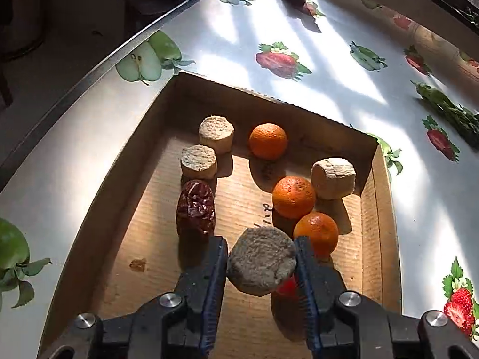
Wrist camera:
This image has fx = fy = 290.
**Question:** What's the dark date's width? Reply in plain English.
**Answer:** The physical width of the dark date comes out to 2.5 cm.

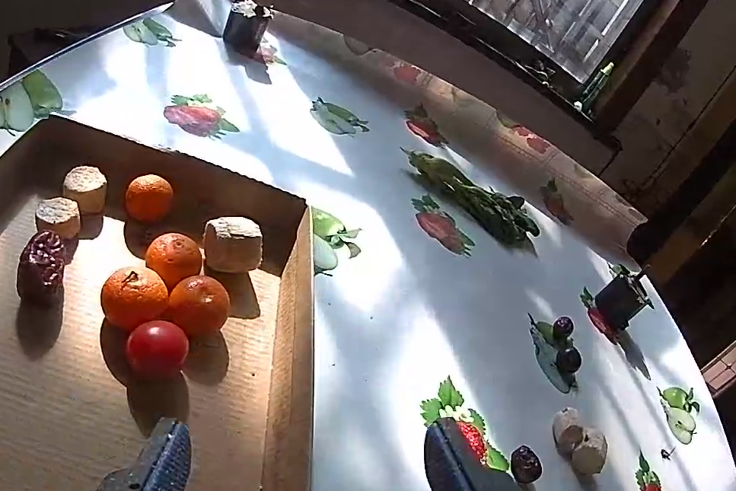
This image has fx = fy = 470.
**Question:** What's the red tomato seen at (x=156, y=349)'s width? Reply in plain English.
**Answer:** The physical width of the red tomato seen at (x=156, y=349) comes out to 3.0 cm.

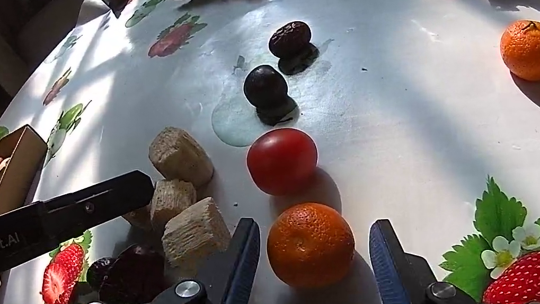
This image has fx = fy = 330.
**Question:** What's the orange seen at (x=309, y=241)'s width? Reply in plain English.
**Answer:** The physical width of the orange seen at (x=309, y=241) comes out to 3.2 cm.

